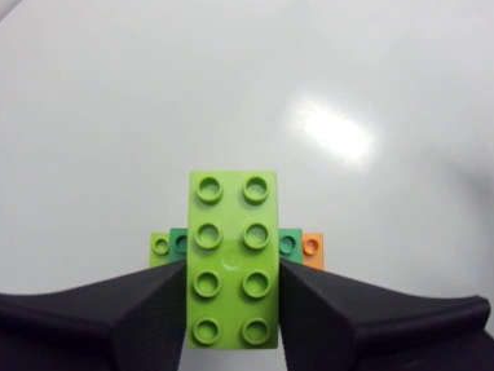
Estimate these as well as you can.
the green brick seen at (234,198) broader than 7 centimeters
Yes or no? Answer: No.
